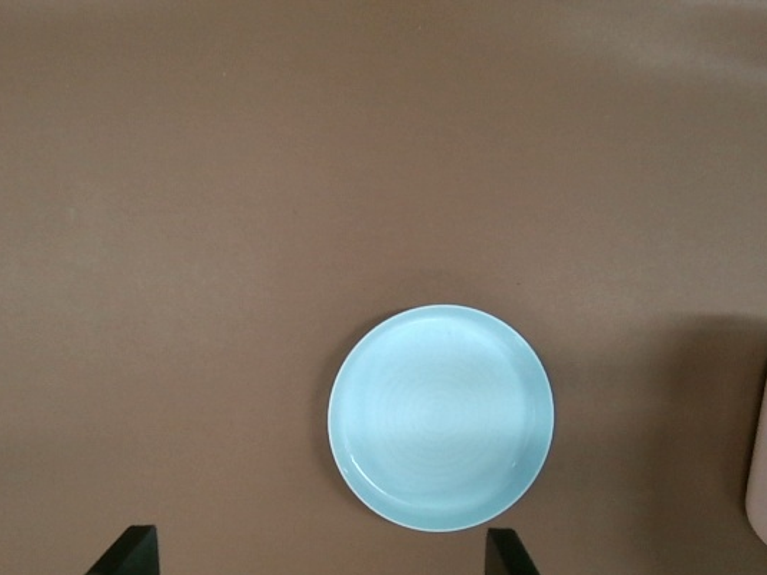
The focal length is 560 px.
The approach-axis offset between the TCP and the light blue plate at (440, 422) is 29.9 cm.
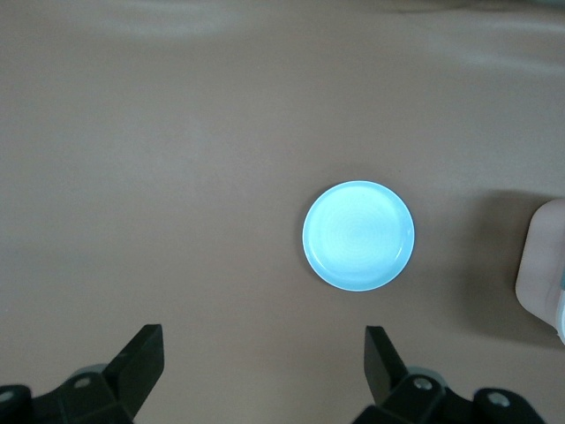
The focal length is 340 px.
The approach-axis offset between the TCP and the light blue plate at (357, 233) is 42.2 cm.
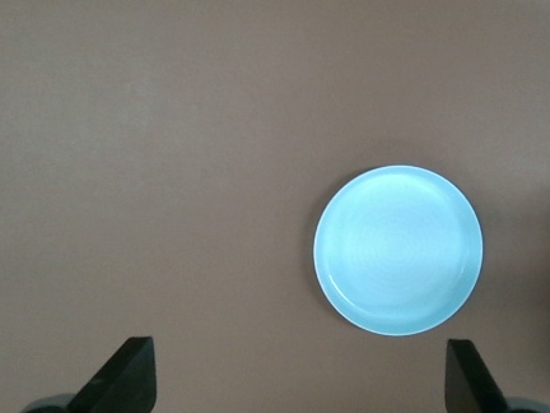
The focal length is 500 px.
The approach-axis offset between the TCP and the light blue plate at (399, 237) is 38.4 cm.
